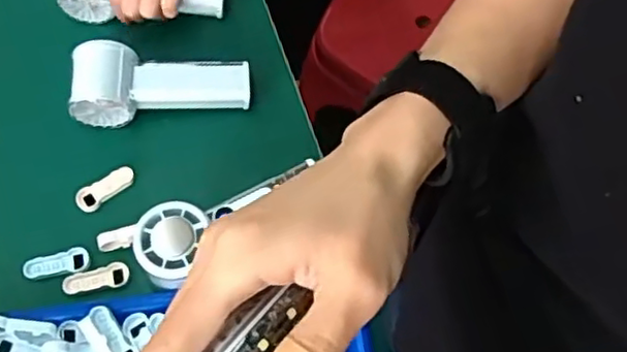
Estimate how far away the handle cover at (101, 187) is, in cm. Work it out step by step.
Edge pixels: (76, 205), (134, 172)
Real span ≈ 5.6 cm
Apparent span = √((134 - 76)² + (205 - 172)²) = 67 px
Focal length ≈ 680 px
Distance from the camera = focal length × real span / apparent span = 680 × 5.6 / 67 = 56.8 cm
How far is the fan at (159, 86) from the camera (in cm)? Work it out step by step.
Edge pixels: (70, 84), (249, 84)
Real span ≈ 15.6 cm
Apparent span = 249 - 70 = 179 px
Distance from the camera = focal length × real span / apparent span = 680 × 15.6 / 179 = 59.3 cm
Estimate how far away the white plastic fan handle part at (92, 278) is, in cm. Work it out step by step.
Edge pixels: (62, 290), (129, 270)
Real span ≈ 5.5 cm
Apparent span = √((129 - 62)² + (290 - 270)²) = 70 px
Distance from the camera = focal length × real span / apparent span = 680 × 5.5 / 70 = 53.4 cm
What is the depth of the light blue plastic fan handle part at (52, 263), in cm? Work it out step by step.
Edge pixels: (22, 274), (89, 256)
Real span ≈ 5.5 cm
Apparent span = √((89 - 22)² + (274 - 256)²) = 69 px
Distance from the camera = focal length × real span / apparent span = 680 × 5.5 / 69 = 54.2 cm
